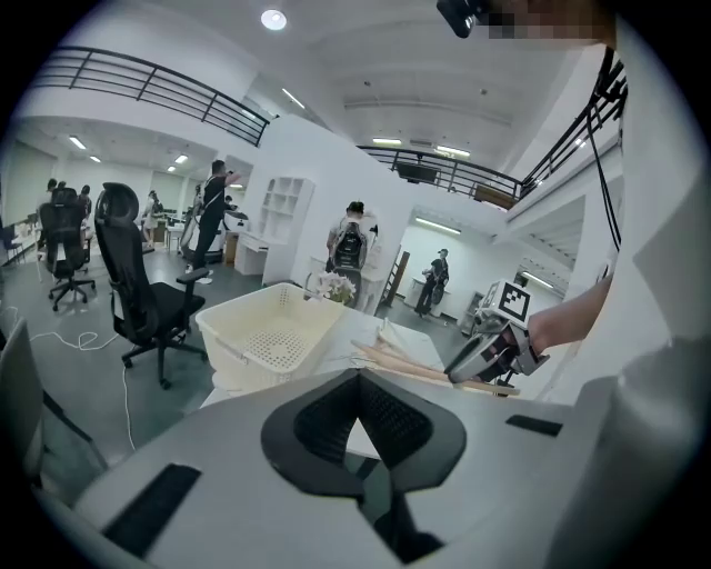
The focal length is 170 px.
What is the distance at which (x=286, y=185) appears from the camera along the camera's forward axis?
104.91 inches

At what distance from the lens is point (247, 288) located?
2.37 m

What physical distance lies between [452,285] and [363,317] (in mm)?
4100

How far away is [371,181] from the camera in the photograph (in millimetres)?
2219

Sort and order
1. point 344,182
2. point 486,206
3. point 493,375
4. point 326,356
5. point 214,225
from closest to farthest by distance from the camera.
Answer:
point 493,375 < point 326,356 < point 214,225 < point 344,182 < point 486,206

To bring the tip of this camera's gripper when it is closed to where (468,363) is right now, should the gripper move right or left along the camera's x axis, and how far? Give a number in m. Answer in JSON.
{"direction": "right", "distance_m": 0.170}

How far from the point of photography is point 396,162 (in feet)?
11.63

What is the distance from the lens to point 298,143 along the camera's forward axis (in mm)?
2669

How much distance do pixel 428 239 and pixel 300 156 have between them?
3.60 meters

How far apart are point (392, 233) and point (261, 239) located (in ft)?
6.57

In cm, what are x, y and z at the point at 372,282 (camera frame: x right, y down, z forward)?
(22.1, -5.7, 205.1)

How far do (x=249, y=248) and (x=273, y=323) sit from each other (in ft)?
8.93

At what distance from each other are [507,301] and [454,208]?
3795 mm

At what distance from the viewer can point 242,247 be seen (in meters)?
2.67

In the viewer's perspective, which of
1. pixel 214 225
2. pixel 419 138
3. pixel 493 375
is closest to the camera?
pixel 493 375

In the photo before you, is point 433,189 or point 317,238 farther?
point 433,189

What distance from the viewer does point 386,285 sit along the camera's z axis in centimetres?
258.6

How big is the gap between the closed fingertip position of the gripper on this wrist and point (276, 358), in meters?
0.42

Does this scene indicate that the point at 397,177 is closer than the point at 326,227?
Yes

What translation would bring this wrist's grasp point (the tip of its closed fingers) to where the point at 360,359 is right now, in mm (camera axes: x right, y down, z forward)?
(12, 198, 449)

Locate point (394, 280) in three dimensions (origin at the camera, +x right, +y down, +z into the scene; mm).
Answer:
(921, -158, 3785)

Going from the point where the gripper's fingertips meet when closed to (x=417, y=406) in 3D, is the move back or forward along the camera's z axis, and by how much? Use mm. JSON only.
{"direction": "back", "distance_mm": 50}

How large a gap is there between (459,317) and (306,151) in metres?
5.27

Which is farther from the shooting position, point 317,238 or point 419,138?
point 419,138

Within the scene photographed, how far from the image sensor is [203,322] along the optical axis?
26.9cm

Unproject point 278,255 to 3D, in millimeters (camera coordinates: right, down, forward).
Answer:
(-1260, -537, 2611)

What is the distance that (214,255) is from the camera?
271.6cm
